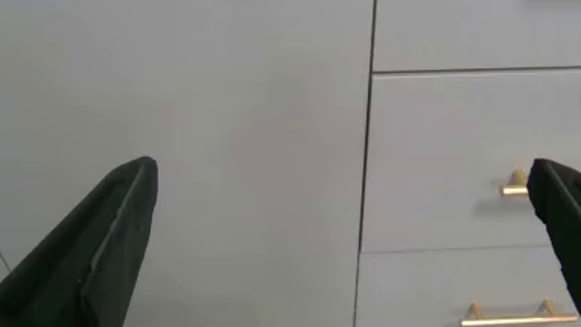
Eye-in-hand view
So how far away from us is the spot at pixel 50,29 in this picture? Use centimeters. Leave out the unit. 42.3
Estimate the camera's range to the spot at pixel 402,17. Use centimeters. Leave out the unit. 41.9
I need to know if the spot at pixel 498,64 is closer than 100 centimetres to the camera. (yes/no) yes
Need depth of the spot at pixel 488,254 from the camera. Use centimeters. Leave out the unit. 63.2
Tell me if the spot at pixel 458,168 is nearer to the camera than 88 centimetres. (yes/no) yes
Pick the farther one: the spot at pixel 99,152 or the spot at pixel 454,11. spot at pixel 99,152
